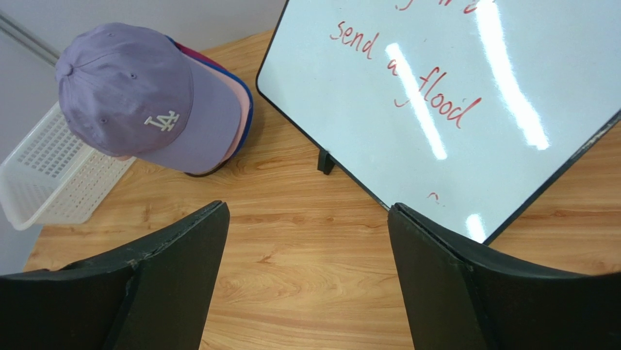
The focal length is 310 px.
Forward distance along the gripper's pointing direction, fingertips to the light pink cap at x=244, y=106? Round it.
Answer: 29 cm
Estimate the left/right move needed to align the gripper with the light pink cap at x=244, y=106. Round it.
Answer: Left by 9 cm
